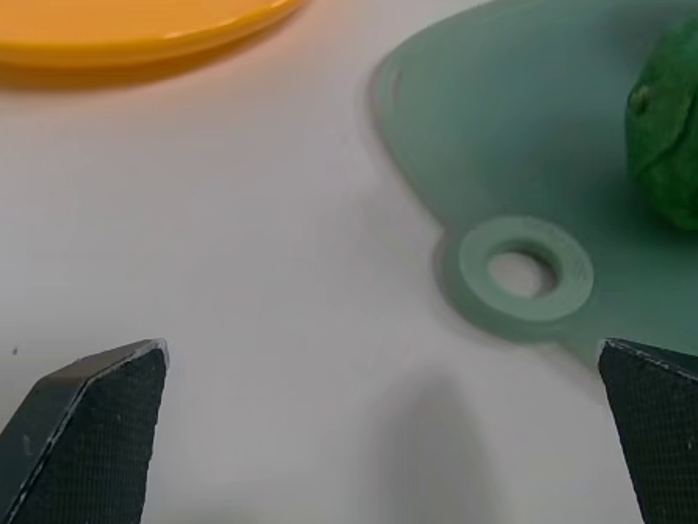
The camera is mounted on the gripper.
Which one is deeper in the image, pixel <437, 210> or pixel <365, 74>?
pixel <365, 74>

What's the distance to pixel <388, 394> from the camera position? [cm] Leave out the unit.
13.9

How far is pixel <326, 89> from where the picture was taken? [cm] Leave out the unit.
21.0

